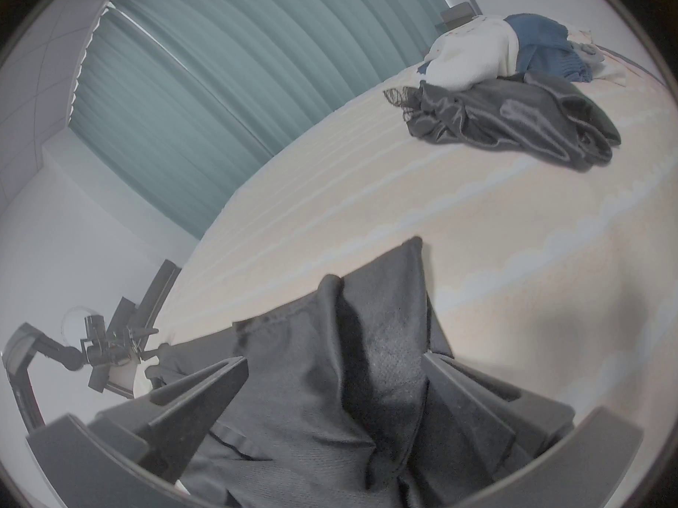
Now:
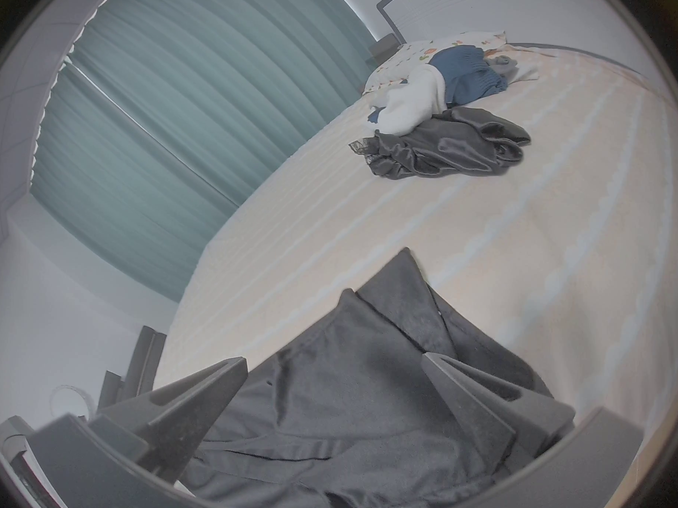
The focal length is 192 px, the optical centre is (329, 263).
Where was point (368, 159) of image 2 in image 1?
[407, 115]
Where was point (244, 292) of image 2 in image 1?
[243, 245]
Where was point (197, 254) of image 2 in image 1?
[227, 198]
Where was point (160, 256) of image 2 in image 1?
[191, 195]
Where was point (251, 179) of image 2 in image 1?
[291, 130]
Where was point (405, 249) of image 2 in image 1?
[416, 239]
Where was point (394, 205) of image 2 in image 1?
[423, 176]
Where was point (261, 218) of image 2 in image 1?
[285, 170]
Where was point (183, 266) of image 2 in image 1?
[212, 208]
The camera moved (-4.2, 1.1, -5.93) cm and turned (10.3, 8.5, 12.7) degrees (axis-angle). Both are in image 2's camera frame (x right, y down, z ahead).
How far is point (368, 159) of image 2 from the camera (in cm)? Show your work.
Same point in image 1: (407, 115)
Lens distortion: too large to triangulate
Depth ≈ 31.6 cm
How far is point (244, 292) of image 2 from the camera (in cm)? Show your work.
Same point in image 1: (243, 245)
Lens distortion: small
Without the rotation = (243, 245) rotated by (-10.3, -8.5, -12.7) degrees = (207, 304)
Shift in x = 207 − 244 = -37 px
Pixels from centre = 207 − 329 = -122 px
Depth = (focal length × move right − pixels from centre × move ahead) / shift = (192 × (-4.2) − (-122) × (-5.93)) / (-37) = (-806.4 − 723.46) / (-37) = -1529.86 / (-37) = 41.3 cm
